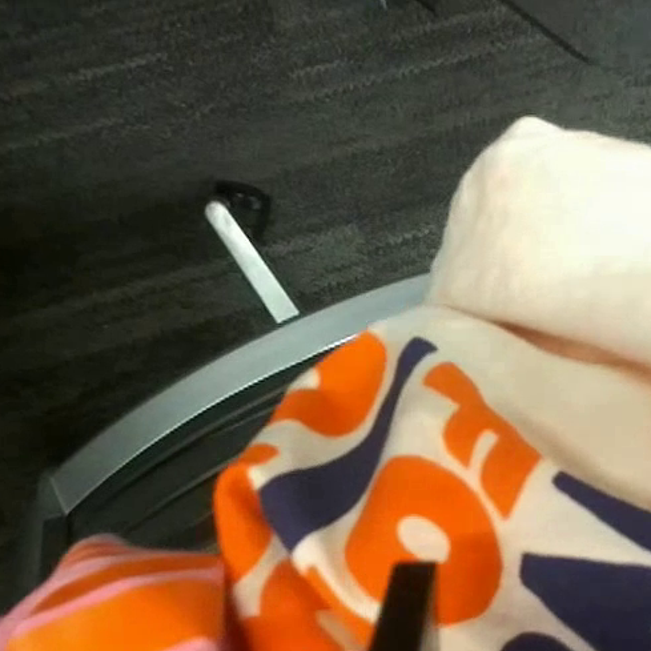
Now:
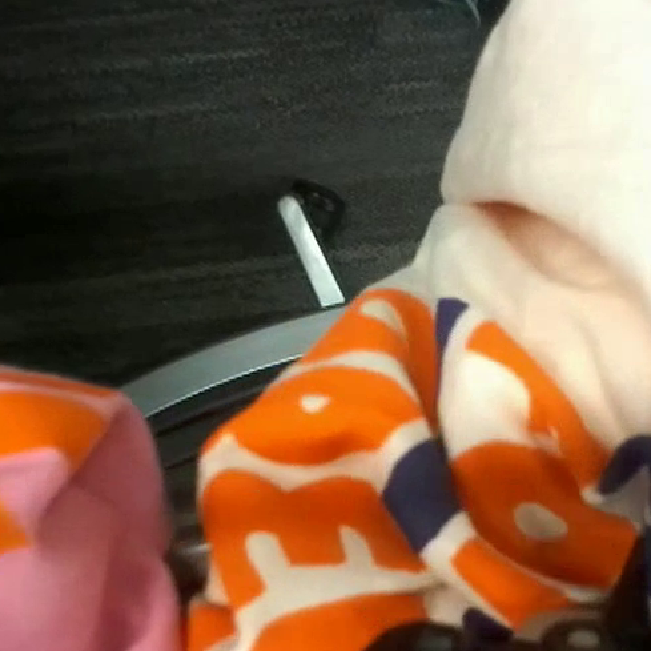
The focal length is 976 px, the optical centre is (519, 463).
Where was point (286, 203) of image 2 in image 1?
[212, 208]
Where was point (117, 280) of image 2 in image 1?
[53, 310]
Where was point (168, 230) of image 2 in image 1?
[96, 253]
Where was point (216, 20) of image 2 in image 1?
[107, 32]
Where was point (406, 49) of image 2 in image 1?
[305, 33]
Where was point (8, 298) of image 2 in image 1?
out of view
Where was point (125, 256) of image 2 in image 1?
[57, 285]
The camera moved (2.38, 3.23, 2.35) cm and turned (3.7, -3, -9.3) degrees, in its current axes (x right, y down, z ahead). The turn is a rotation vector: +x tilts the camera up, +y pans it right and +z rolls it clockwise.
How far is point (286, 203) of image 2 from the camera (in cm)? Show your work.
Match in image 1: (212, 208)
Lens distortion: small
With the camera's turn undone = (212, 208) rotated by (-3.7, 3, 9.3) degrees = (310, 237)
Parallax in y = 237 - 203 = 34 px
Pixels from centre = 237 - 463 = -226 px
Depth = (focal length * move down - pixels from centre * move ahead) / parallax = (976 * 3.23 - (-226) * 2.35) / 34 = (3152.48 - (-531.1)) / 34 = 3683.58 / 34 = 108.3 cm
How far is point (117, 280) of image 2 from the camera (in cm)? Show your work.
Match in image 1: (53, 310)
Lens distortion: small
With the camera's turn undone = (53, 310) rotated by (-3.7, 3, 9.3) degrees = (143, 310)
Parallax in y = 310 - 280 = 30 px
Pixels from centre = 310 - 463 = -153 px
Depth = (focal length * move down - pixels from centre * move ahead) / parallax = (976 * 3.23 - (-153) * 2.35) / 30 = (3152.48 - (-359.55)) / 30 = 3512.03 / 30 = 117.1 cm
